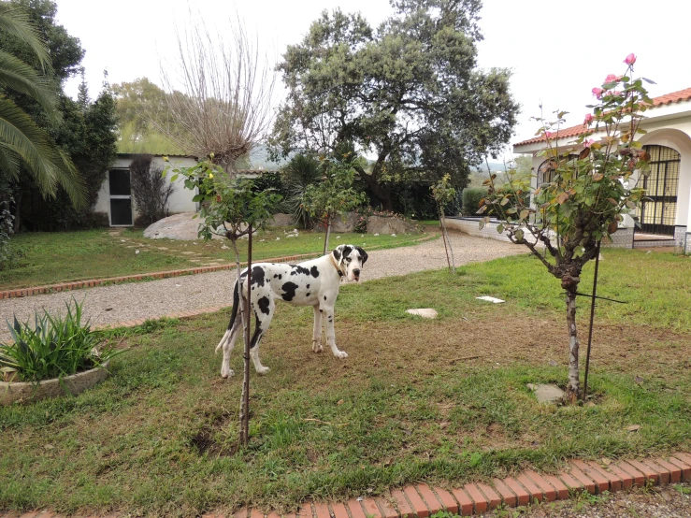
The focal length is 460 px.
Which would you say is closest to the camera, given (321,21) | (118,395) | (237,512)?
(237,512)

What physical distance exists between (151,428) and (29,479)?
71 cm

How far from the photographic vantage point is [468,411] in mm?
3297

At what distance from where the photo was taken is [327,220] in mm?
7195

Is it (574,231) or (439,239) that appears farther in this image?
(439,239)

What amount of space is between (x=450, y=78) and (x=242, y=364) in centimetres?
1659

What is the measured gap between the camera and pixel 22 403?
356 cm

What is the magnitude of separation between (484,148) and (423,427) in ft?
53.7

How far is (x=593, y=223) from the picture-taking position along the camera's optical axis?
317 cm

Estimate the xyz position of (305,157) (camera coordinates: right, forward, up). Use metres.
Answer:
(-1.56, 17.86, 3.95)

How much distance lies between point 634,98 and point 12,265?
11.0 metres

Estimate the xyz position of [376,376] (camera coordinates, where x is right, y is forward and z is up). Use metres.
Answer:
(0.27, 3.98, -1.02)

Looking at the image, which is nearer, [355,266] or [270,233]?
[355,266]

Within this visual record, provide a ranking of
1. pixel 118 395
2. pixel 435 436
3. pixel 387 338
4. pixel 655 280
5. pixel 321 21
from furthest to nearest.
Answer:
pixel 321 21
pixel 655 280
pixel 387 338
pixel 118 395
pixel 435 436

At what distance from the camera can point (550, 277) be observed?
313 inches

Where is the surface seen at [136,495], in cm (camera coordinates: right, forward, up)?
(-112, 246, -126)

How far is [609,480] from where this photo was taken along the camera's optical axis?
2559 millimetres

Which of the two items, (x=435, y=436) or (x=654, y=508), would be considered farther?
(x=435, y=436)

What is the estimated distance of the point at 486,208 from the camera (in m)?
3.68

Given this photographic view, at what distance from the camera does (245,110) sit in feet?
61.4

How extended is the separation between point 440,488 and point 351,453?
574mm

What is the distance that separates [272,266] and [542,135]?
8.29 feet

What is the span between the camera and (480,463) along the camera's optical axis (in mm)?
2693
